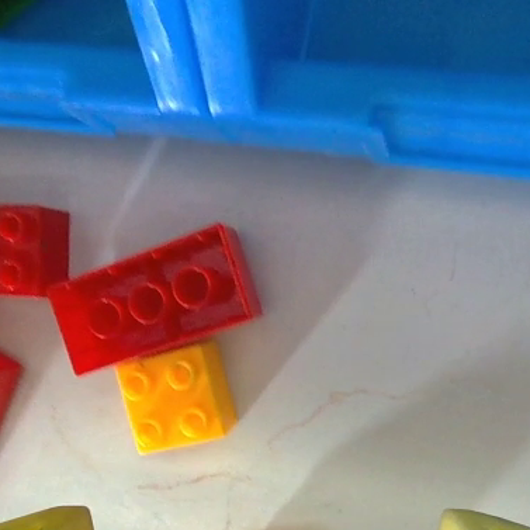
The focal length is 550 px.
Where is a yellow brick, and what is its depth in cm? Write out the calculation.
Pixel: (175, 392)
Edge pixels: (126, 411), (227, 385)
Size in pixels = √((227 - 126)² + (411 - 385)²) = 104 px
Real size ≈ 3.5 cm
Depth = focal length × real size / size in pixels = 550 × 3.5 / 104 = 18.5 cm
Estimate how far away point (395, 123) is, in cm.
12.7
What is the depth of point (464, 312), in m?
0.179
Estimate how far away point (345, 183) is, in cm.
18.2
